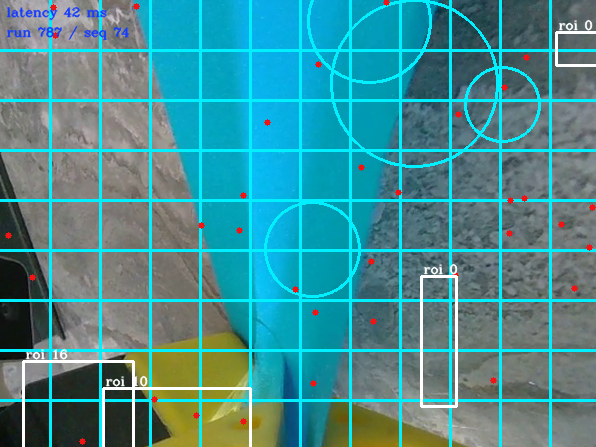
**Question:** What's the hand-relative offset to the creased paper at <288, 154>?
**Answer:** 0.2 centimetres to the left, 5.1 centimetres up and 2.5 centimetres forward to reach the creased paper at <288, 154>.

